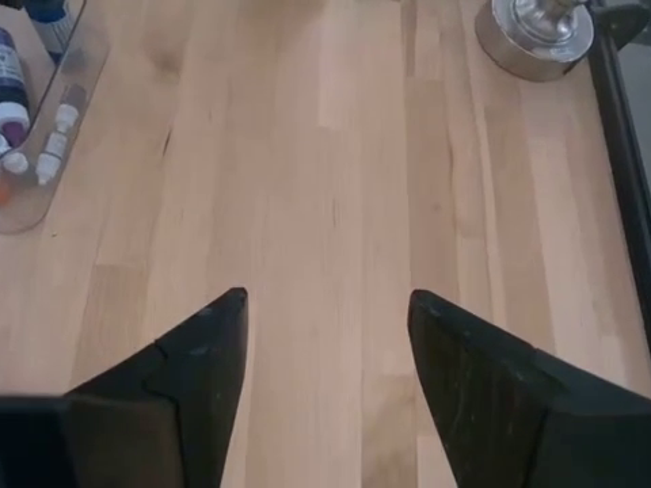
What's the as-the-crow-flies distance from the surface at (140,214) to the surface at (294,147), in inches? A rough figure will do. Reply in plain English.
Going straight from the surface at (140,214) to the surface at (294,147) covers 6 inches.
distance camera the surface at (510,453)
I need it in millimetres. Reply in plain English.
From the viewpoint of this photo, the surface at (510,453) is 73 millimetres away.
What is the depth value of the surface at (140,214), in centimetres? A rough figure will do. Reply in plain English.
Looking through the camera, the surface at (140,214) is about 38 centimetres away.
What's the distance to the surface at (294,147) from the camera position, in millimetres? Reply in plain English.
The range from the camera to the surface at (294,147) is 435 millimetres.
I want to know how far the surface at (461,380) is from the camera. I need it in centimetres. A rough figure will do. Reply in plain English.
In camera coordinates, the surface at (461,380) has a depth of 9 centimetres.
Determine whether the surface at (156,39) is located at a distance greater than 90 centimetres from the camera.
no
